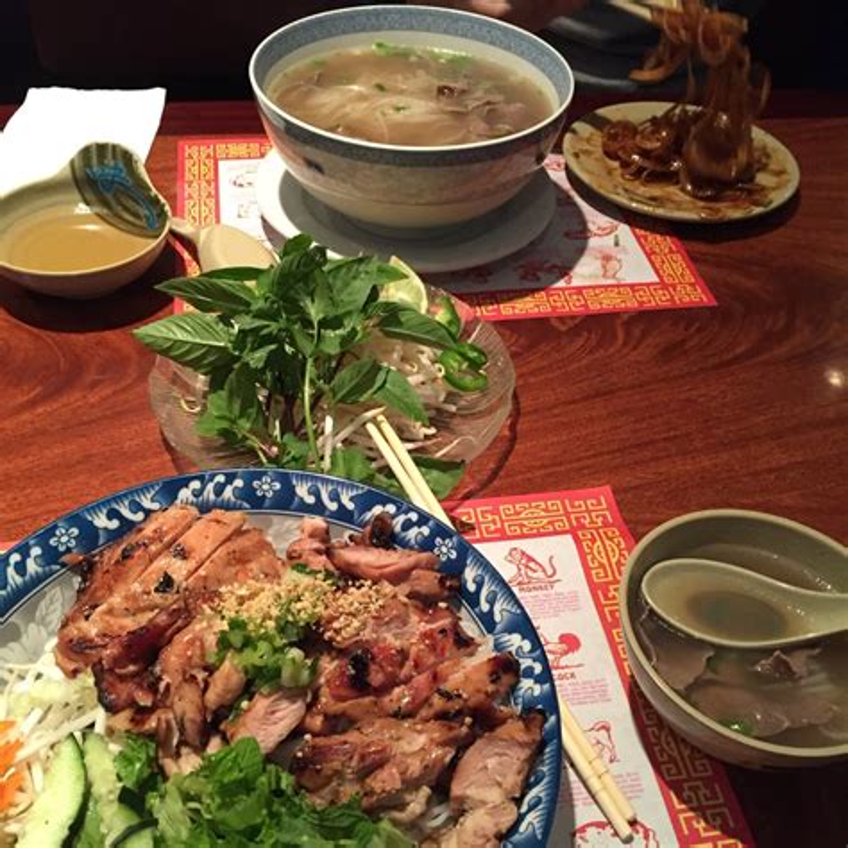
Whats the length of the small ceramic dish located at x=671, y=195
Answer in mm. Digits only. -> 147
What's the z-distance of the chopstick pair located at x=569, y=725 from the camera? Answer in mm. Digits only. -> 584
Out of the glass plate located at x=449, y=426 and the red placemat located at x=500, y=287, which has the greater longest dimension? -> red placemat
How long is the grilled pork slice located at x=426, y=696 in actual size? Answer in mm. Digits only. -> 87
